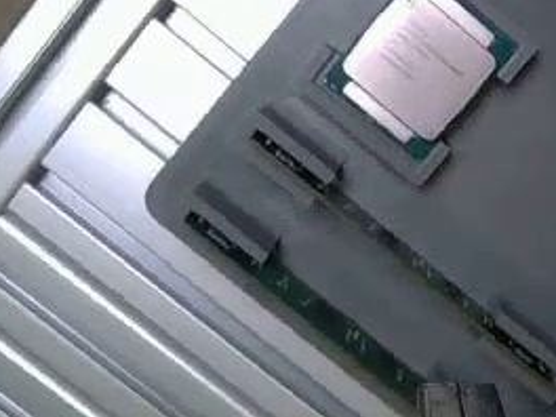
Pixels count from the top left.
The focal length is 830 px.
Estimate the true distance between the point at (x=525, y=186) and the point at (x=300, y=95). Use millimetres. 88mm
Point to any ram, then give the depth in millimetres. (x=361, y=314), 310mm
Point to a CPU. (x=422, y=60)
